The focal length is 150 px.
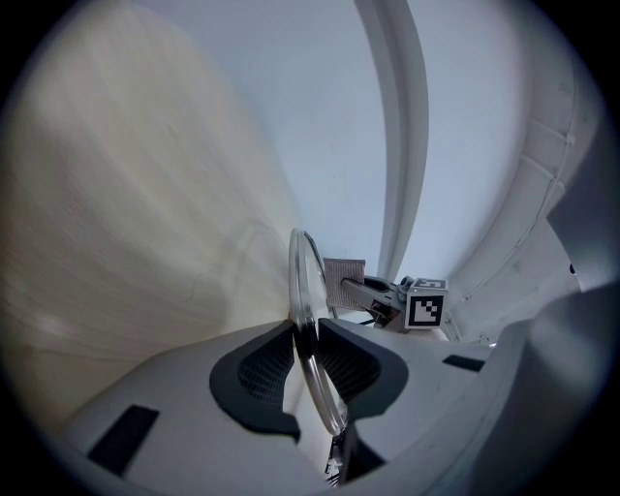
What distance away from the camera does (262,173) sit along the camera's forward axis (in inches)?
13.48

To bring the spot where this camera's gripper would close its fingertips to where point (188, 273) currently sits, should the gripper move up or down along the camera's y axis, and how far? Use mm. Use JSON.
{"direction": "up", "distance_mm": 33}

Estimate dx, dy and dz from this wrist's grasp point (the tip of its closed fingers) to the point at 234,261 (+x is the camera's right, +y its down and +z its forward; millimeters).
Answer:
(-89, -36, 39)

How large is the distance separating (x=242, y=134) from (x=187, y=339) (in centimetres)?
38.8

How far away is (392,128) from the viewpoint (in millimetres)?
584

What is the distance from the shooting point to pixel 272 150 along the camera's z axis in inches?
23.58

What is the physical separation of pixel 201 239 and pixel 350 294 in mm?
261

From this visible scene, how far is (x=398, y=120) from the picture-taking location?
552 millimetres

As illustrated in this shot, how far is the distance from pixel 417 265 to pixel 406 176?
96.7cm

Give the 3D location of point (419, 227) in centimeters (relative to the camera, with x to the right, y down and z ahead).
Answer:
(80.2, -13.2, 90.6)

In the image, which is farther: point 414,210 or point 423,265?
point 423,265

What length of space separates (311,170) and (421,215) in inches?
30.71

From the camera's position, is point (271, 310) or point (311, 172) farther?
point (311, 172)

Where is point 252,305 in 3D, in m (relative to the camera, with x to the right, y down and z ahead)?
(-0.064, 0.068, 0.151)

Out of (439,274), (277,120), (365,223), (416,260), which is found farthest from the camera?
(439,274)

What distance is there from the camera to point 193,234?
10.1 cm

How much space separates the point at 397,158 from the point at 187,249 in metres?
1.005

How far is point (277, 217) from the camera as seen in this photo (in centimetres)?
37.2

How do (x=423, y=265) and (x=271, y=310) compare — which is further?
(x=423, y=265)

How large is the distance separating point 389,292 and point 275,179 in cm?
47.6

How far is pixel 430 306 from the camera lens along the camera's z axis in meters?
0.177

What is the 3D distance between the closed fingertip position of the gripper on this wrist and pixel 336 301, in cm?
21.8

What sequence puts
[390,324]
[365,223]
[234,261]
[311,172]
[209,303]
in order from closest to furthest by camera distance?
[209,303], [234,261], [390,324], [311,172], [365,223]

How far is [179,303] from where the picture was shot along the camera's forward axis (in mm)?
72

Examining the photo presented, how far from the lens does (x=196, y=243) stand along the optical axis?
0.335 feet

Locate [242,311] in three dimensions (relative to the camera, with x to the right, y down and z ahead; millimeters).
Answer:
(-66, 66, 131)

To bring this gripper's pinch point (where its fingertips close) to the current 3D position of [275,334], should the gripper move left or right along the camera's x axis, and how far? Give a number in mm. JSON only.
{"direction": "left", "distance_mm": 29}
